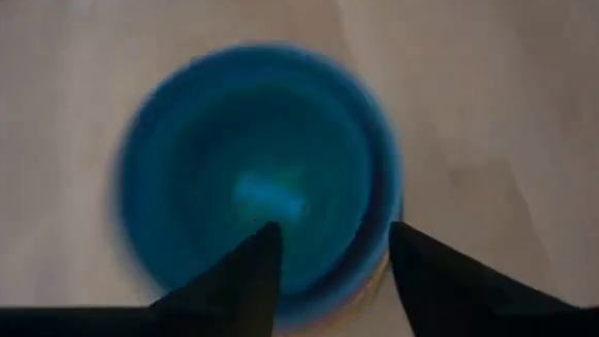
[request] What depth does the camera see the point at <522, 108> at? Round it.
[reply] The point at <522, 108> sits about 26 cm away.
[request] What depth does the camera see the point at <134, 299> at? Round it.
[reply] The point at <134, 299> sits about 29 cm away.
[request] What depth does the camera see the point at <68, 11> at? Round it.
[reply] The point at <68, 11> sits about 43 cm away.
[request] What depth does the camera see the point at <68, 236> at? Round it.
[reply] The point at <68, 236> sits about 32 cm away.
